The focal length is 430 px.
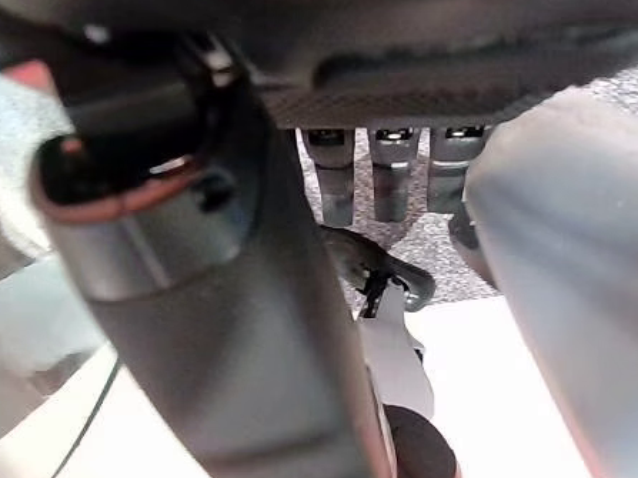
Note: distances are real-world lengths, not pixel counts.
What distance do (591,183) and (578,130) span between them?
29mm

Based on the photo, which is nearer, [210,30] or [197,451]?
[210,30]

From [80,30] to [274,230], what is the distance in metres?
0.033

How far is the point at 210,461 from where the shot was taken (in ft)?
0.265

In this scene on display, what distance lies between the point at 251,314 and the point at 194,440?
0.095ft

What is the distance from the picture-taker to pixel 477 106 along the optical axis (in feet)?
0.238

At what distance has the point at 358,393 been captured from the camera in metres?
0.090

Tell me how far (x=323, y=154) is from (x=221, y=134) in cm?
7.5

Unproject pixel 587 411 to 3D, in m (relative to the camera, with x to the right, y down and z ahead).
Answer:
(0.062, 0.040, 0.096)

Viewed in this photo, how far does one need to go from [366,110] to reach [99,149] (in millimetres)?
47

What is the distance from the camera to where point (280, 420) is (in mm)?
77

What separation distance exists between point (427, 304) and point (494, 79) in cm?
65.0

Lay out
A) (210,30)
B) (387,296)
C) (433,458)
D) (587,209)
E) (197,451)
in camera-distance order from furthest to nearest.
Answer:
(387,296) > (433,458) > (587,209) > (197,451) > (210,30)

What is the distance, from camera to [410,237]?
0.639 m

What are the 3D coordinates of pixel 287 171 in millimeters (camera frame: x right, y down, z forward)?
(-5, -10, 68)

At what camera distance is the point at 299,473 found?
86 millimetres

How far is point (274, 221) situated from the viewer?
0.211ft

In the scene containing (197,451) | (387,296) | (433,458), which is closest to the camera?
(197,451)

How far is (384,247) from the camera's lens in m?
0.657

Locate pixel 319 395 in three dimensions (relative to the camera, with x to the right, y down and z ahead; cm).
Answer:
(0.0, 2.8, 7.7)

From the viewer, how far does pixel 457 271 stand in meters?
0.639

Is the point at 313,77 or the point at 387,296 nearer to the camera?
the point at 313,77

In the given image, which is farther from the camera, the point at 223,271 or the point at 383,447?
the point at 383,447
